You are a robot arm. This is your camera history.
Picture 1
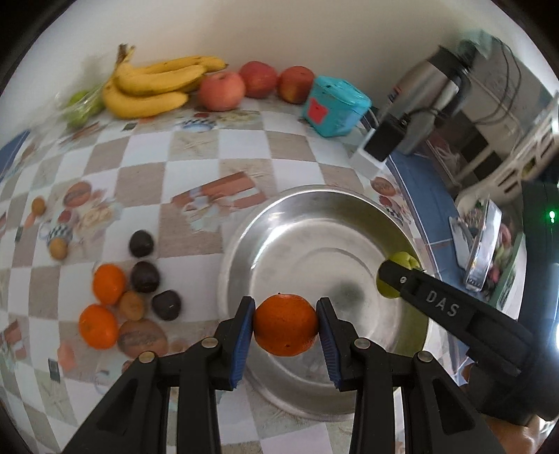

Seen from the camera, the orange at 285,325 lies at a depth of 0.097 m.
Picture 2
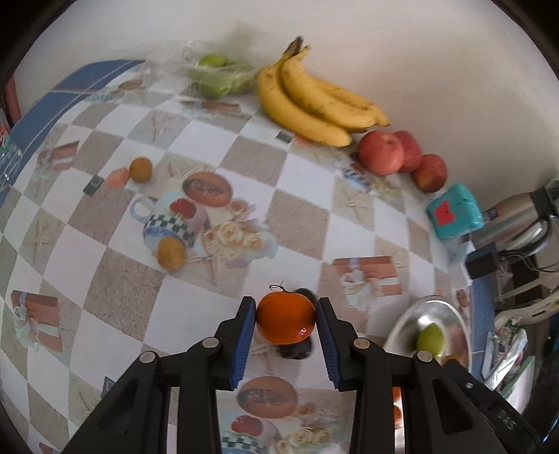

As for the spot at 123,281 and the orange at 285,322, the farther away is the spot at 123,281.
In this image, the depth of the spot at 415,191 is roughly 0.336 m.
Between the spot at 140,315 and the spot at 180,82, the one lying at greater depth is the spot at 180,82.
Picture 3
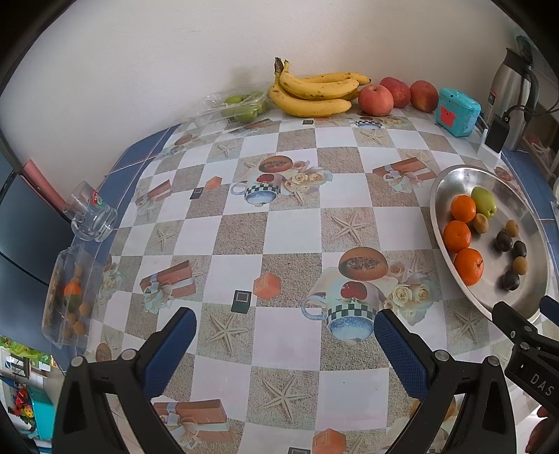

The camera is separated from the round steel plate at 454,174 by 0.212 m.
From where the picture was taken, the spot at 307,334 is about 0.190 m away.
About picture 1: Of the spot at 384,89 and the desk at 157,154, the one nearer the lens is the desk at 157,154.
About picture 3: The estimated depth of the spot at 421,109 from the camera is 0.336 m.
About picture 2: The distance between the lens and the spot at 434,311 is 0.218 m.
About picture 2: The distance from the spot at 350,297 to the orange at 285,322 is 0.119 m.
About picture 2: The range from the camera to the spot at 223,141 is 0.224 m.
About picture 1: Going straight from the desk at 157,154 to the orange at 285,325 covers 0.251 m.
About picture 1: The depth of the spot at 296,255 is 0.216 m.
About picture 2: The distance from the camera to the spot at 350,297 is 0.206 m.
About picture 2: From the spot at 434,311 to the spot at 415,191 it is 0.225 m.
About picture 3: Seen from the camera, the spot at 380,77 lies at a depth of 0.360 m.
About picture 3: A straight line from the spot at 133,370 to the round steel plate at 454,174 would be 0.358 m long.
